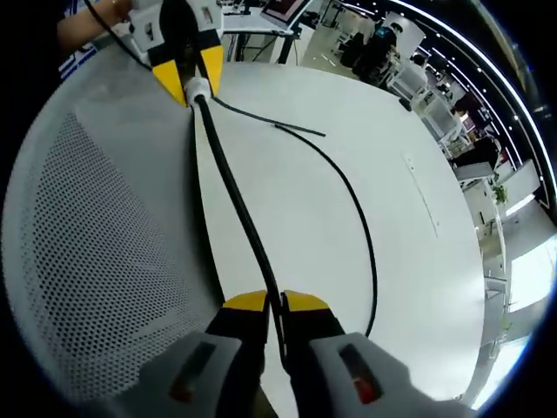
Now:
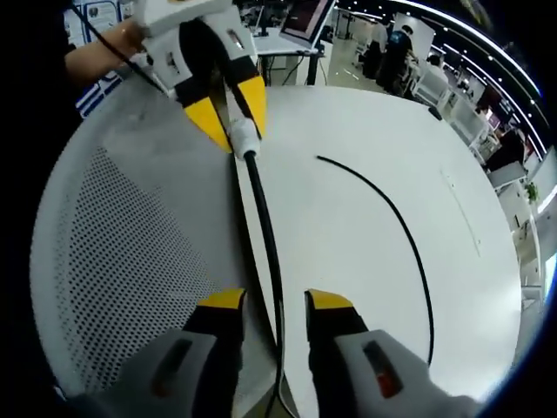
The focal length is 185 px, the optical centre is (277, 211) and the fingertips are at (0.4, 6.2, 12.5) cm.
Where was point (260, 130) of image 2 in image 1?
[214, 89]
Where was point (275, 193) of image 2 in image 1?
[232, 157]
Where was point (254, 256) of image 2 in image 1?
[206, 224]
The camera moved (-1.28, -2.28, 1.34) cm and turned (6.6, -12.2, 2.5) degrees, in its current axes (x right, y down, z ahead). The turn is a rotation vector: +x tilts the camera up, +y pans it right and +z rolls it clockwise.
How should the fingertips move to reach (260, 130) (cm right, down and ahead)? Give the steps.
Match in image 1: (214, 89)
Lens distortion: too large to triangulate
Depth ≈ 13.1 cm
Right of the camera ≈ -1.3 cm
Down from the camera ≈ -6.2 cm
Offset = (right, down, depth) − fingertips = (-1.3, -6.2, 13.1) − (0.4, 6.2, 12.5) = (-1.7, -12.4, 0.6) cm
Between the fingers? no
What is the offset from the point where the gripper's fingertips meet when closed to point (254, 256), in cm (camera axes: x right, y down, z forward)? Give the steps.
Match in image 1: (206, 224)
Lens distortion: small
Corrected for the turn = (206, 224) rotated by (-6.6, 12.2, -2.5) degrees = (249, 247)
Shift in y = 247 − 256 = -9 px, too small to triangulate
Depth ≈ 25.7 cm
Right of the camera ≈ -3.3 cm
Down from the camera ≈ 6.4 cm
Offset = (right, down, depth) − fingertips = (-3.3, 6.4, 25.7) − (0.4, 6.2, 12.5) = (-3.7, 0.2, 13.2) cm
Between the fingers? no
